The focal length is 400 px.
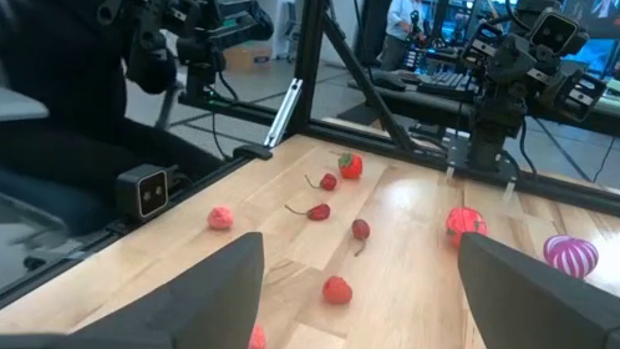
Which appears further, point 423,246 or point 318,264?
point 423,246

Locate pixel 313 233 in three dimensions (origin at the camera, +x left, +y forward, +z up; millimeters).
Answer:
(-4, 474, -69)

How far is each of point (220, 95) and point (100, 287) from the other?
2.053ft

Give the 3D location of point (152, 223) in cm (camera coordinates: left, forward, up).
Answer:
(17.0, 44.6, -5.4)

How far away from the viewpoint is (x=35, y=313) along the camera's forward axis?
0.309 metres

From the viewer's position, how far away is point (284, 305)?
35.3cm

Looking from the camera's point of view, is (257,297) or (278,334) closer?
(257,297)

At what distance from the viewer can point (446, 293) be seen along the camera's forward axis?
40.2 cm

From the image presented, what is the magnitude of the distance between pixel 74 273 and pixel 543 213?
2.104 ft

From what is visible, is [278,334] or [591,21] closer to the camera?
[278,334]

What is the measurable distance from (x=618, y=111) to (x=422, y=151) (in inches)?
20.11

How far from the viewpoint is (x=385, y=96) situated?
3.628ft

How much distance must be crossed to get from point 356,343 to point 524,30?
1.615ft

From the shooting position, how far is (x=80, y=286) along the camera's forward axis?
34.3 centimetres

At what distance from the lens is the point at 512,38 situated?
509mm

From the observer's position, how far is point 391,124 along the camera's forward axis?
75.6 cm

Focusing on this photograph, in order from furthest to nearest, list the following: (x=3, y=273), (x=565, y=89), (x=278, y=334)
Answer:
(x=565, y=89) → (x=3, y=273) → (x=278, y=334)

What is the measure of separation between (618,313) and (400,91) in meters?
1.114

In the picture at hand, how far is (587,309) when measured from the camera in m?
0.062

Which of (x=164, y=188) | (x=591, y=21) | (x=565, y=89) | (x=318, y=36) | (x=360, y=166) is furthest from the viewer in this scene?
(x=591, y=21)

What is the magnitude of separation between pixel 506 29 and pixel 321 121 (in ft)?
1.298

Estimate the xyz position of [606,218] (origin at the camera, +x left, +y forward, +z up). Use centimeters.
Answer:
(-50.1, 65.3, -7.5)

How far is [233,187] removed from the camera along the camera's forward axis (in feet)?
1.827
